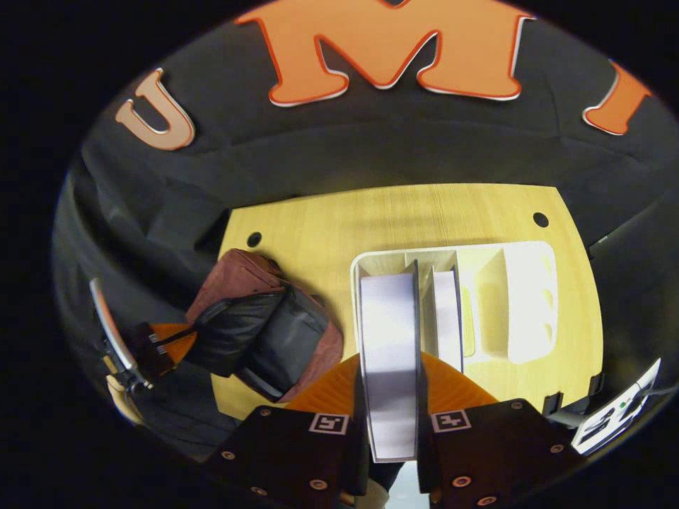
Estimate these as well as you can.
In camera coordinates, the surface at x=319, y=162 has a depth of 18 inches.
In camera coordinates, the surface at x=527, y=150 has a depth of 12 inches.
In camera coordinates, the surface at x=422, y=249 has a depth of 13 inches.
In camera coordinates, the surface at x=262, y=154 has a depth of 17 inches.
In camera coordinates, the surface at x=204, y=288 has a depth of 21 inches.
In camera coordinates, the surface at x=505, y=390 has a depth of 13 inches.
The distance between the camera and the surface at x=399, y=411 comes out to 4 inches.
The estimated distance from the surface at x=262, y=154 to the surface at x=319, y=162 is 5 inches.
